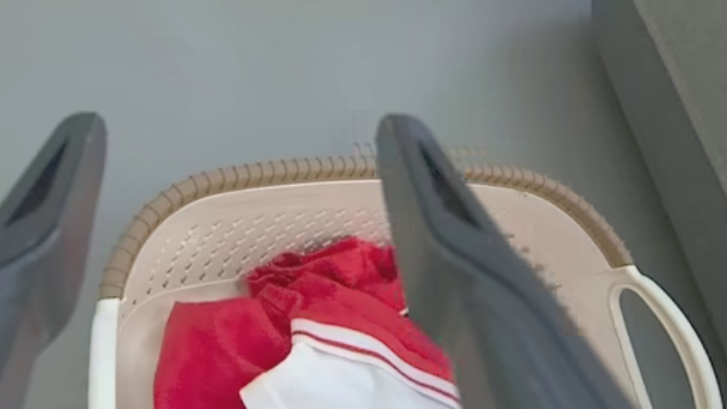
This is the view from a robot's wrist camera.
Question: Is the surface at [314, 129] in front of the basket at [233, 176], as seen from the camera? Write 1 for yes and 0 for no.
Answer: 0

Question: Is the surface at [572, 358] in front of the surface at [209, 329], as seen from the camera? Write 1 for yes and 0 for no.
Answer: 1

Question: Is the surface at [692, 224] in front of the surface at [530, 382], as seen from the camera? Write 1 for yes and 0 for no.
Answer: 0

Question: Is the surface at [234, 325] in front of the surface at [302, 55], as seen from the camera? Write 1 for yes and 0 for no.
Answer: 1

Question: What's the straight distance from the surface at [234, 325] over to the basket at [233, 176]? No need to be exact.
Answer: It's about 10 cm.

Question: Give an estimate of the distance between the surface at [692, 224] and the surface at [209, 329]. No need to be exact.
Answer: Around 37 cm.

